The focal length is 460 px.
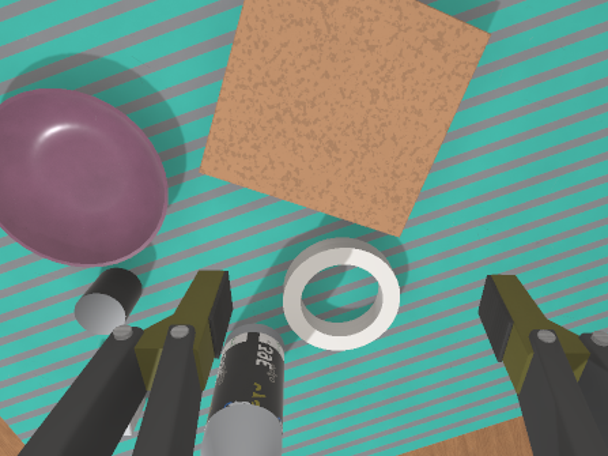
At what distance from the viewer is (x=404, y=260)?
1.411ft

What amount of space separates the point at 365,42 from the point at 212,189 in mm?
172

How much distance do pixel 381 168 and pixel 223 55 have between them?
15.0 centimetres

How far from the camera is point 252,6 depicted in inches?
12.85

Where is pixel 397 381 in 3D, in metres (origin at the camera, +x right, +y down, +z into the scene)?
(0.102, 0.166, 0.482)

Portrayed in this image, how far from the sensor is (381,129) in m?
0.36

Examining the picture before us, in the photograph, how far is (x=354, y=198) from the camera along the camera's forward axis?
37.7 cm

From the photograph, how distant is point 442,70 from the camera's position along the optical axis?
0.34m

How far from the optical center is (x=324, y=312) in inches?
17.66

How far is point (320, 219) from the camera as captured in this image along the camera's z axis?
1.357 feet

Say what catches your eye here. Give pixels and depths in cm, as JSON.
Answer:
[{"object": "bowl", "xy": [70, 177], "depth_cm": 39.2}, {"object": "cylinder", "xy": [108, 301], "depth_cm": 38.5}, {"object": "bottle", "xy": [245, 422], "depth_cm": 33.0}, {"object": "box", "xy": [336, 89], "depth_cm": 34.6}]

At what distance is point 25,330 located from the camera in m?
0.45

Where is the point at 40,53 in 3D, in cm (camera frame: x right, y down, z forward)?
(-19.4, -12.9, 36.2)

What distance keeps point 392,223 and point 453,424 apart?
0.903 feet

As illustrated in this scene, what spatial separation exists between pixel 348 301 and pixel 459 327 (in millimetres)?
121
